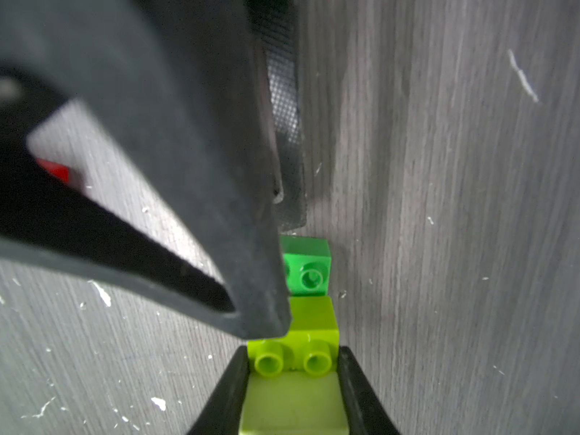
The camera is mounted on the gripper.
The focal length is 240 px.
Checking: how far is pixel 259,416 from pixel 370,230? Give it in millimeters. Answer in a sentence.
Going straight from pixel 259,416 to pixel 370,230 covers 79 mm.

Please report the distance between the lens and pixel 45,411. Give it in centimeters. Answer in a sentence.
Pixel 45,411 has a depth from the camera of 16.3 cm.

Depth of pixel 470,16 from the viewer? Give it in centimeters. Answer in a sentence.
From the lens, pixel 470,16 is about 8.7 cm away.

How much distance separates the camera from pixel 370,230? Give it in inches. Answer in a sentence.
Pixel 370,230 sits 4.4 in from the camera.

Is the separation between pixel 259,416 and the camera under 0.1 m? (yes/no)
Yes

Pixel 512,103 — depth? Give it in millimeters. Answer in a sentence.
The range from the camera to pixel 512,103 is 94 mm.

